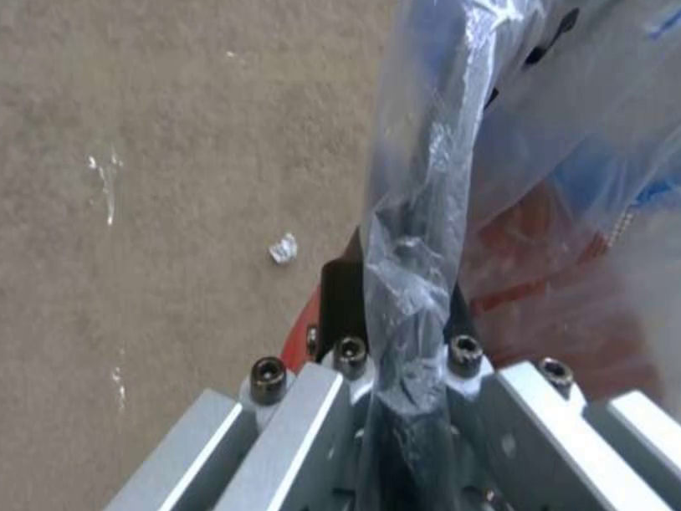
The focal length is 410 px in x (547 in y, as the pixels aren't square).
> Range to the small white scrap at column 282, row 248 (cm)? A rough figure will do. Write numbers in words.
fifty-one centimetres
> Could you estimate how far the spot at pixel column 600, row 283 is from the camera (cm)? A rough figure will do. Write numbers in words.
nineteen centimetres
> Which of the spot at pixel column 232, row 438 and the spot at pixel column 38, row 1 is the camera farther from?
the spot at pixel column 38, row 1
